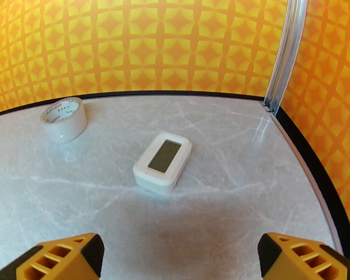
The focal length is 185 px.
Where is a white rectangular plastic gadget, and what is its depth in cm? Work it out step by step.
Location: (162, 162)
Opposite edges: (143, 152), (181, 171)
Size in pixels = √((181 - 143)² + (171 - 152)²) = 42 px
Real size ≈ 5.6 cm
Distance = focal length · real size / size in pixels = 185 · 5.6 / 42 = 24.7 cm
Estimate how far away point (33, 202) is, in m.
0.188
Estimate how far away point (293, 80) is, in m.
0.356
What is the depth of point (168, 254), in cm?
16.9
